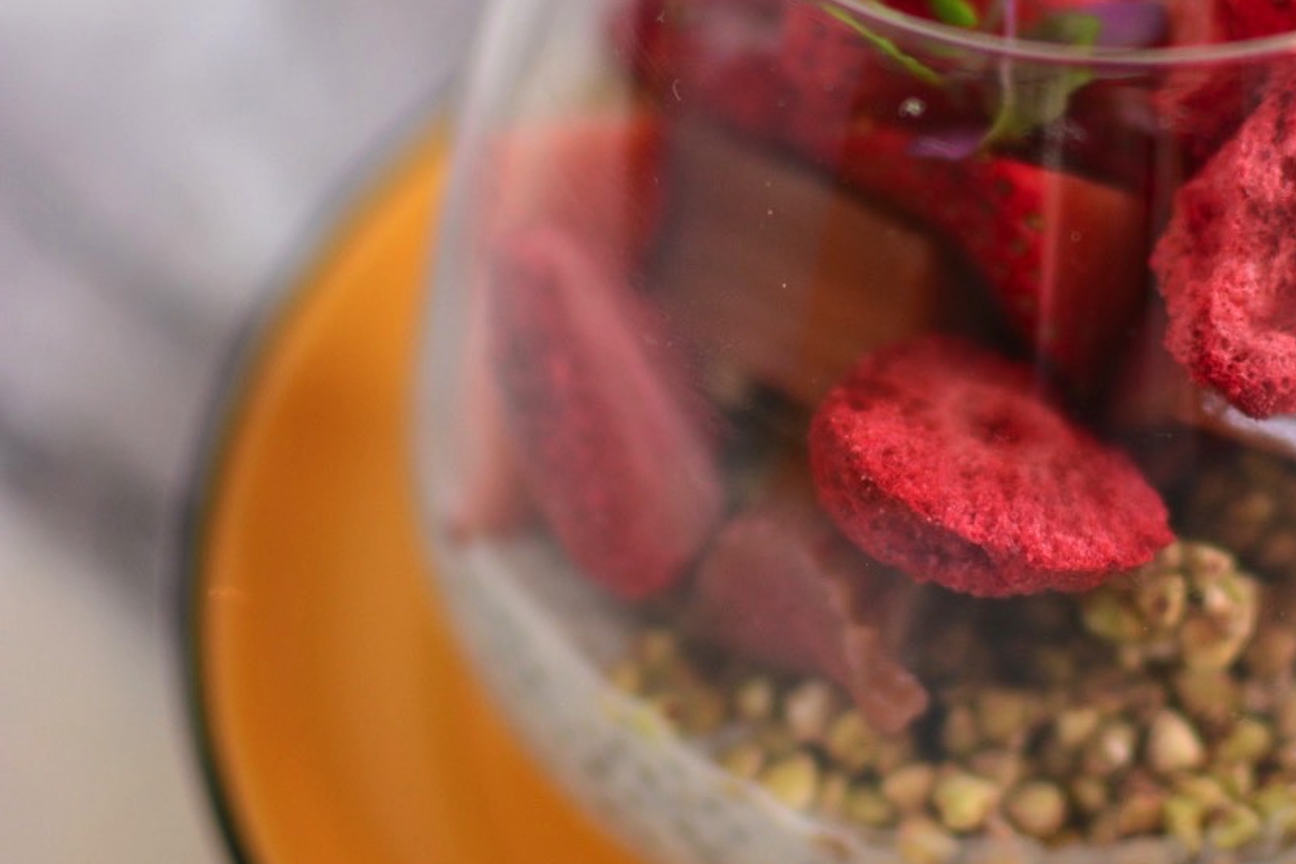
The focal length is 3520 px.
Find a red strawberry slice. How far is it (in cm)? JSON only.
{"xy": [596, 411], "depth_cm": 23.9}
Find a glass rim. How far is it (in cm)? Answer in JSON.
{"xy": [1107, 56], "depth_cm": 21.0}
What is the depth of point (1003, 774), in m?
0.229
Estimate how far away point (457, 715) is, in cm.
28.8
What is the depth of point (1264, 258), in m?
0.215
